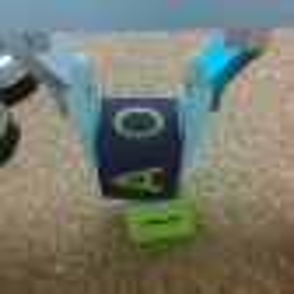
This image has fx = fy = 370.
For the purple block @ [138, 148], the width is 4 cm.
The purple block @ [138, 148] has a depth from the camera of 17 cm.
